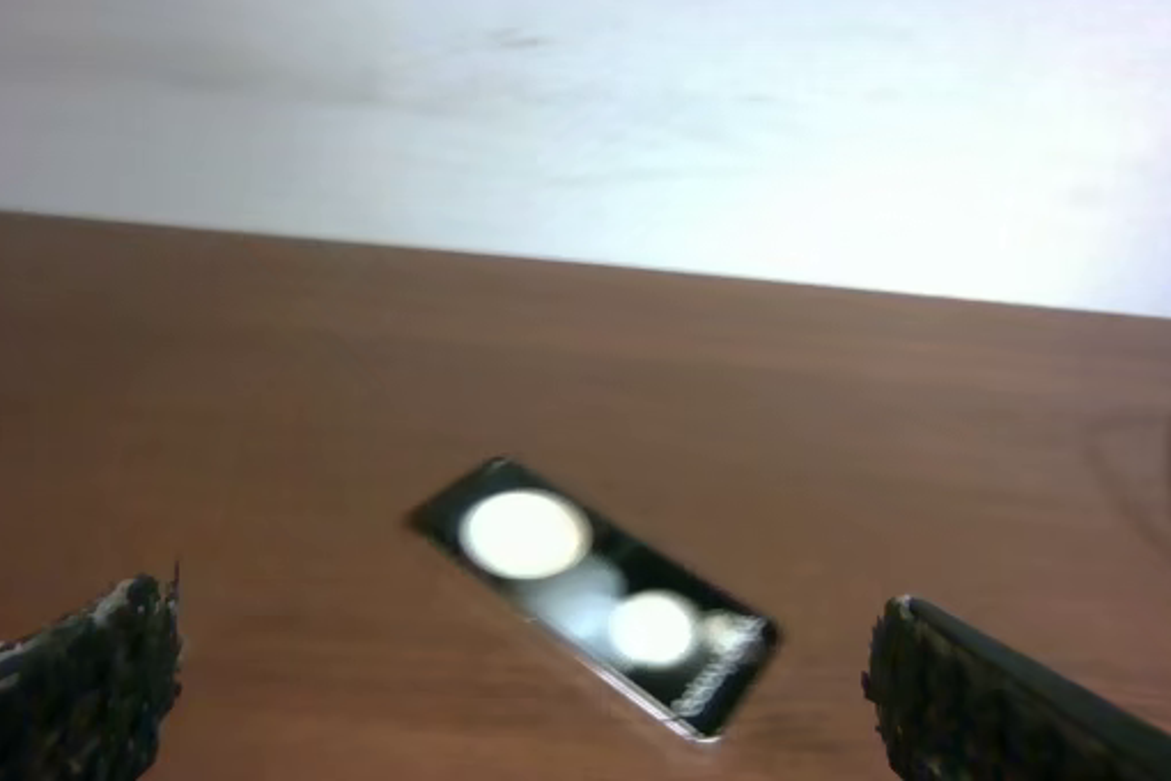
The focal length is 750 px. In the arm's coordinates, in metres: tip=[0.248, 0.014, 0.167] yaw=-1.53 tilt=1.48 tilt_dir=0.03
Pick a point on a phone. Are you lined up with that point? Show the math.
Phone: pixel (678, 644)
Spot straight below the gripper: below the image
Error right in the image ≈ 0.072 m
Error up in the image ≈ 0.140 m
Image right, in the arm's axes = (cos(yaw), sin(yaw)) = (cos(-1.53), sin(-1.53)) = (0.041, -0.999)
Image up, in the arm's axes = (-sin(yaw), cos(yaw)) = (0.999, 0.041)
Move = error right × image right + error up × image up = 0.072 × (0.041, -0.999) + 0.140 × (0.999, 0.041) = (0.143, -0.066) m
Target = tip + move = (0.248, 0.014) + (0.143, -0.066) = (0.391, -0.052) m
Distance to move = √(0.143² + (-0.066)²) = 0.157 m
Lined up (within 0.02 m)? 0.157 ≥ 0.02, so no
